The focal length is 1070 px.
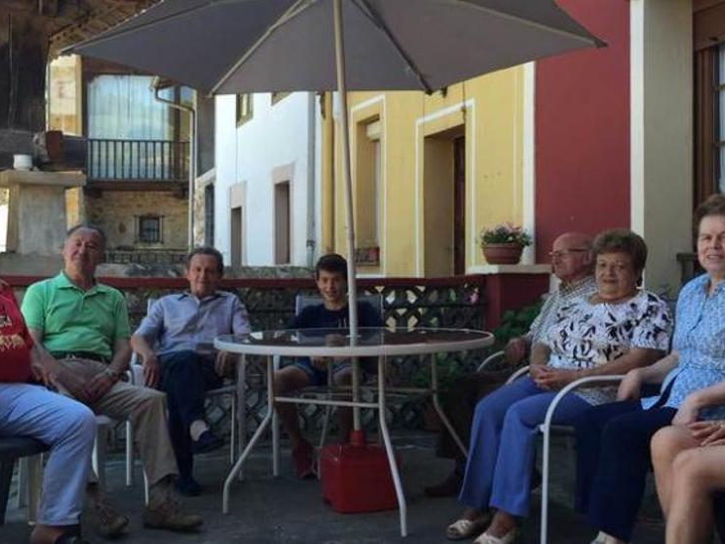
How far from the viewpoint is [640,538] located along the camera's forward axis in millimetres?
3968

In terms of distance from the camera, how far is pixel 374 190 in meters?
11.8

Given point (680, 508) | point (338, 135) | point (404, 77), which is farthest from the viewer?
point (338, 135)

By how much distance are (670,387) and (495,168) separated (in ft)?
15.6

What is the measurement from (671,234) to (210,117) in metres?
16.5

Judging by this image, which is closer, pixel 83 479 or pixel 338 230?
pixel 83 479

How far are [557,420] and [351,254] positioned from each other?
1.18 m

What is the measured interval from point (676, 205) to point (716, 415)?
10.6ft

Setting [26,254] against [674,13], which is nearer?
[674,13]

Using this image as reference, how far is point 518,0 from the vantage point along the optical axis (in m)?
4.43

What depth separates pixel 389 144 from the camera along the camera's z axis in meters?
10.6

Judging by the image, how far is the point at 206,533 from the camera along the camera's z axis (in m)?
4.15

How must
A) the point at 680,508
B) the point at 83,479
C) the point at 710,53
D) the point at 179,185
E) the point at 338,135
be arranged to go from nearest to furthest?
the point at 680,508 → the point at 83,479 → the point at 710,53 → the point at 338,135 → the point at 179,185

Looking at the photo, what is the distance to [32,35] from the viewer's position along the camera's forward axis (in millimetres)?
9718

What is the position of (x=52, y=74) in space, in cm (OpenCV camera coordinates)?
(-721, -457, 2482)

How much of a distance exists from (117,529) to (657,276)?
360 centimetres

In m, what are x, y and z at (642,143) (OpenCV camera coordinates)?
(1.61, -0.74, 6.21)

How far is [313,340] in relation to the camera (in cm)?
434

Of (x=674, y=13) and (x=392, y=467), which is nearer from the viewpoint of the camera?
(x=392, y=467)

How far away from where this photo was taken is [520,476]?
3642 millimetres

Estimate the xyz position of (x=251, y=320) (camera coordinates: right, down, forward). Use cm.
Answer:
(-66, 28, 635)

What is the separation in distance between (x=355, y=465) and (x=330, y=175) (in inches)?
342

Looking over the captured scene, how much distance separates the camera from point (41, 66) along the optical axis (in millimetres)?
9782
